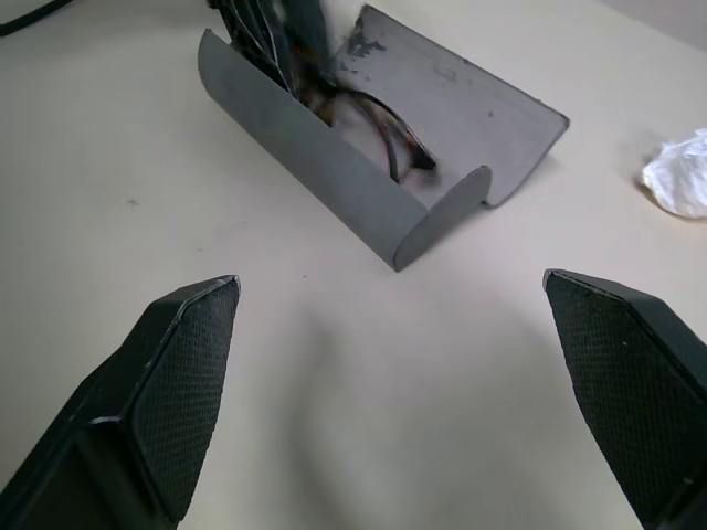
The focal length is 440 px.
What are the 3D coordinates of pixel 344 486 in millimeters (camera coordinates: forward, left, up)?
(129, 2, -66)

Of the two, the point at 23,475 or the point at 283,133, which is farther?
the point at 283,133

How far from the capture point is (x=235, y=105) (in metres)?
0.213

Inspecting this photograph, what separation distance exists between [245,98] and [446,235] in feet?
0.379

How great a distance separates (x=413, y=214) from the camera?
0.554 feet

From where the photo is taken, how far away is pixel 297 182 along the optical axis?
8.50 inches

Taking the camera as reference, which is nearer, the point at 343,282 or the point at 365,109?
the point at 343,282

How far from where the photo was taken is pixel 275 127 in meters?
0.200

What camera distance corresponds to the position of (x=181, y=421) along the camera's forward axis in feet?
0.226

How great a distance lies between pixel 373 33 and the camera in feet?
0.835

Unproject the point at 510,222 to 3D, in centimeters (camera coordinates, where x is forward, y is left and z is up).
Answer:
(21.1, -7.8, 2.0)

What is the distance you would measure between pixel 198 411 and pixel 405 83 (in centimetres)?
22.2

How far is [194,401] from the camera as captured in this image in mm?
74

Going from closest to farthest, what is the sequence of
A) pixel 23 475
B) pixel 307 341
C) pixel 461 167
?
pixel 23 475
pixel 307 341
pixel 461 167

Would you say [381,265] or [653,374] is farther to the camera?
[381,265]

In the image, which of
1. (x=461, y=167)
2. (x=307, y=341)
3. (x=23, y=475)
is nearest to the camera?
(x=23, y=475)

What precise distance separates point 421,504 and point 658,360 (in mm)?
87

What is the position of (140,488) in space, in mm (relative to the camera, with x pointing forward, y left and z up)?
(60, 29, -32)

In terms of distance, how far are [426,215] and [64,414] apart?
13.7cm

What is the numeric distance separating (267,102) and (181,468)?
17.2 cm

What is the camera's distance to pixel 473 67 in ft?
0.752

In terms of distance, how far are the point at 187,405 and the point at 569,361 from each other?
0.075 metres

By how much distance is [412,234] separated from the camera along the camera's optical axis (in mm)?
172
